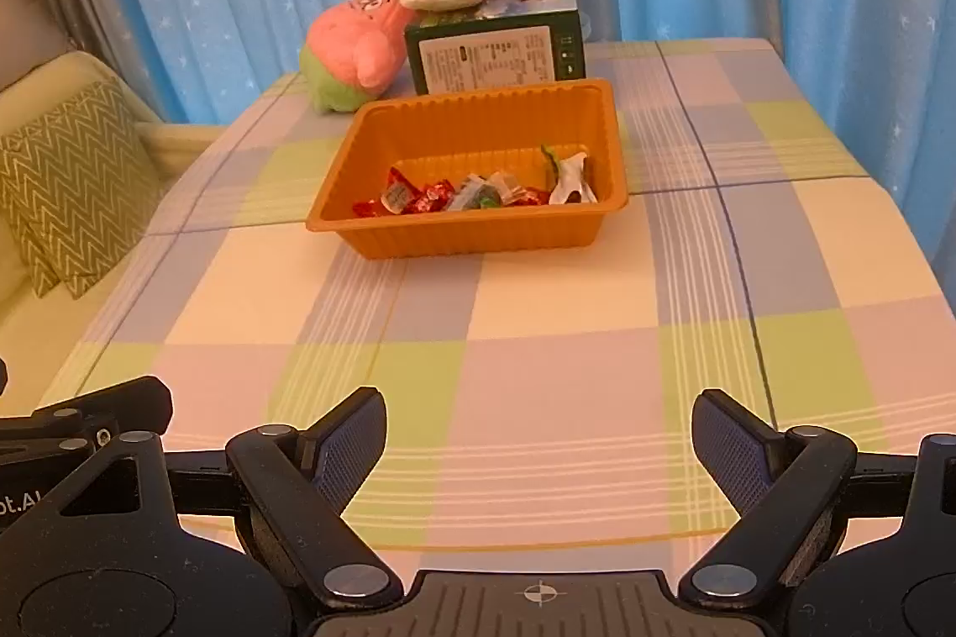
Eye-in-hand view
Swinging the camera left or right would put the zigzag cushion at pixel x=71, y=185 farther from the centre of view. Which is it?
Right.

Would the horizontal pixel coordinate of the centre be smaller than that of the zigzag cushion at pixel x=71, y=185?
No.

